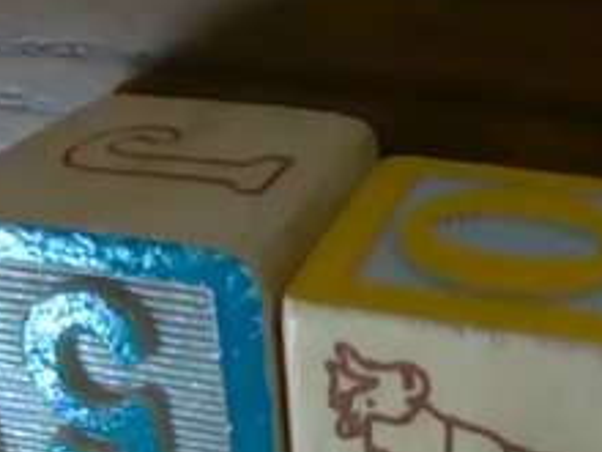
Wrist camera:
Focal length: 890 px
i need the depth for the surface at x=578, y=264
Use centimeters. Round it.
6
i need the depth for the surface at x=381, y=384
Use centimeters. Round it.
6
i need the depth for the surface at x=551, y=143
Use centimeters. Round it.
8
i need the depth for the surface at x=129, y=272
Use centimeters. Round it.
7
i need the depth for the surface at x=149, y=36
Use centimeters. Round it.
9
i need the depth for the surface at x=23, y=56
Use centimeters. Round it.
10
